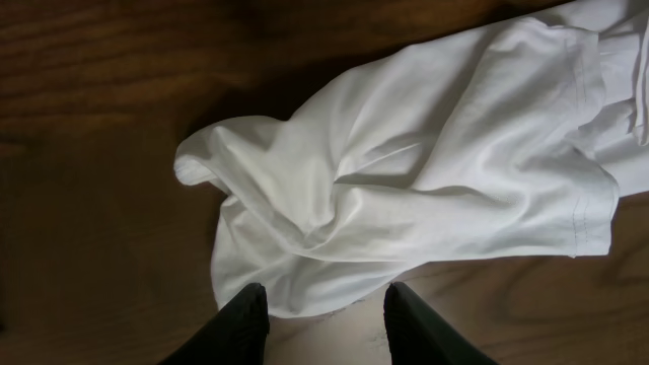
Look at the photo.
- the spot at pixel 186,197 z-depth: 227 mm
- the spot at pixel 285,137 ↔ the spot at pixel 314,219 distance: 52 mm
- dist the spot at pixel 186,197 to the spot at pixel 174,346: 117 mm
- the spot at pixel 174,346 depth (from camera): 247 mm
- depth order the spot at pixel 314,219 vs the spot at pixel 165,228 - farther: the spot at pixel 165,228
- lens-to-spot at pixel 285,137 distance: 192 mm
